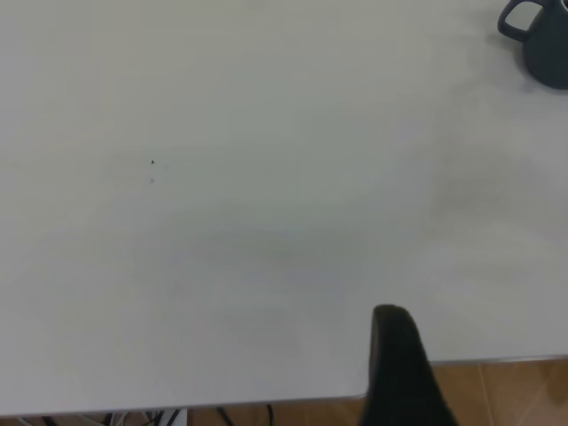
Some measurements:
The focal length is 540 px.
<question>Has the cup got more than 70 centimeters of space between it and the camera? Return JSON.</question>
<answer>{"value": false}</answer>
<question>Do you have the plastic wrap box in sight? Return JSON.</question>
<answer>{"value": false}</answer>
